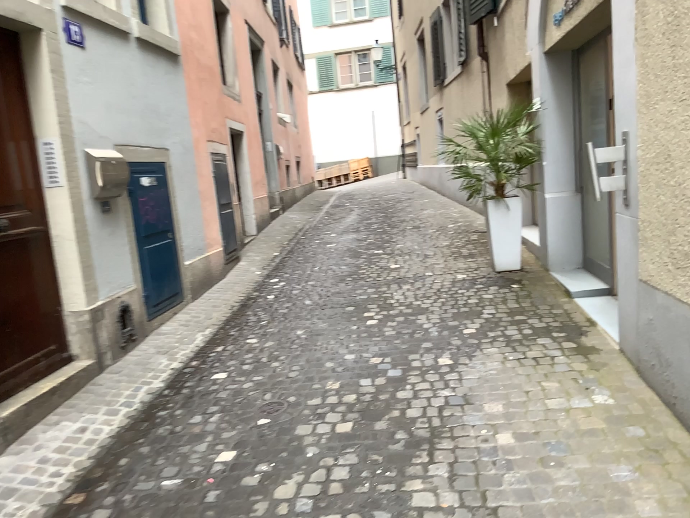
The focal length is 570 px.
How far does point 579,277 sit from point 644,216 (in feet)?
6.83

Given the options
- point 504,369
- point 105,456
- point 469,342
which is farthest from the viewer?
point 469,342

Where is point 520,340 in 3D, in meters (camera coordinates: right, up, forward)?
(1.18, -0.53, 3.73)

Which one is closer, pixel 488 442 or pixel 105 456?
pixel 488 442

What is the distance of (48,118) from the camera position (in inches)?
143

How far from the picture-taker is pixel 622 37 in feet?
9.20

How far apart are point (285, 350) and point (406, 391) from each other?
1150mm

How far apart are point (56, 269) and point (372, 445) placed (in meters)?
2.38

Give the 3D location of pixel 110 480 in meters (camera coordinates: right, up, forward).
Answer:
(-1.07, -1.04, 2.69)

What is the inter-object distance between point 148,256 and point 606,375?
3361 millimetres

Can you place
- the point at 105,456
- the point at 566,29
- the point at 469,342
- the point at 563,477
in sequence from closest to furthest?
1. the point at 563,477
2. the point at 105,456
3. the point at 469,342
4. the point at 566,29

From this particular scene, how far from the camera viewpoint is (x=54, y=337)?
3697mm

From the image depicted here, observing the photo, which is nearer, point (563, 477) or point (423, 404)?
point (563, 477)

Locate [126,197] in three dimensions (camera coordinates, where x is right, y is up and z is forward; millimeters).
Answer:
(-1583, 464, 4262)

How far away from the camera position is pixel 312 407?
10.4 feet

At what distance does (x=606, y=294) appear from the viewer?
4.30 meters

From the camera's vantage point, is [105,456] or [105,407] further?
[105,407]

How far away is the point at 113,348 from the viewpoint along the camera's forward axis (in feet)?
13.1

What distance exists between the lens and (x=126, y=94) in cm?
438

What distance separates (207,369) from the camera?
3873mm

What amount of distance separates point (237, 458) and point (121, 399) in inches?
45.0

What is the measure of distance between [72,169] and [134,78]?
3.73 feet

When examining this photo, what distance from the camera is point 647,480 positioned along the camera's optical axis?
2229 millimetres
